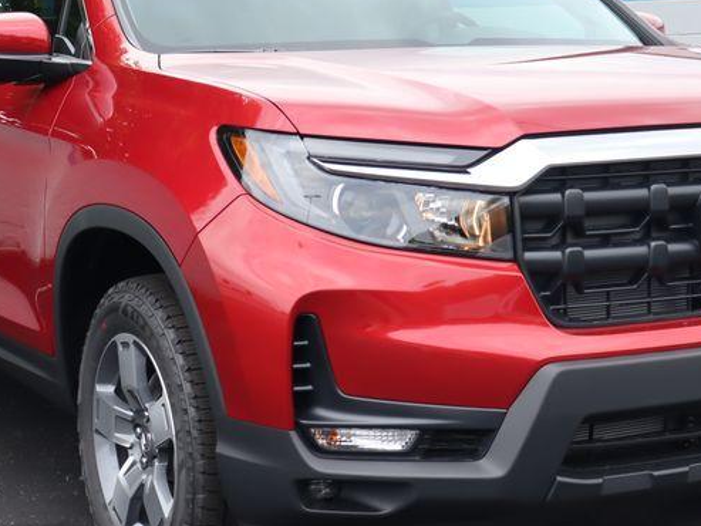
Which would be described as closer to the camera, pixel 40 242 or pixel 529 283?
pixel 529 283

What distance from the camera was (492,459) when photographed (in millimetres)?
3225

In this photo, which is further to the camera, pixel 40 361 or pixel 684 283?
pixel 40 361

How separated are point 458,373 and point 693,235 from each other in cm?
62

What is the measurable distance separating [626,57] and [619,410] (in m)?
1.23

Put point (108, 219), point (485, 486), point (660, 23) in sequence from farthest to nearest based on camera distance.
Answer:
point (660, 23), point (108, 219), point (485, 486)

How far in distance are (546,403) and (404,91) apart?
756mm

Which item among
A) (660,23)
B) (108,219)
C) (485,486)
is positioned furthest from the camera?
(660,23)

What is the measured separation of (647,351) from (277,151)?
0.88m

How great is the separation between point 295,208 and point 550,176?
532 millimetres

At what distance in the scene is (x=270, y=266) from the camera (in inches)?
129

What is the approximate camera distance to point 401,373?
321cm

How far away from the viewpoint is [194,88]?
11.9 feet

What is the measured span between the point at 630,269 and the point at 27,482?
2.44 metres

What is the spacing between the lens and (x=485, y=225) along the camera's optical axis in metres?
3.23

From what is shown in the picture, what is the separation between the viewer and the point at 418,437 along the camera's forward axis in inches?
129

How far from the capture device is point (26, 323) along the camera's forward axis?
444 centimetres

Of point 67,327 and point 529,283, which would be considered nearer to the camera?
point 529,283

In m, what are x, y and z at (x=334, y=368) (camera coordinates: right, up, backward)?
(-0.03, -0.22, -3.24)

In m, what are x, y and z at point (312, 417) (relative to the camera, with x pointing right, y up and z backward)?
(-0.08, -0.32, -3.28)

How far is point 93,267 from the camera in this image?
4.13m

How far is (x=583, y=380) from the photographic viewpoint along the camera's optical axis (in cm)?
319

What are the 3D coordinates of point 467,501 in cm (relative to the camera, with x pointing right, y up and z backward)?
(24, -49, -325)
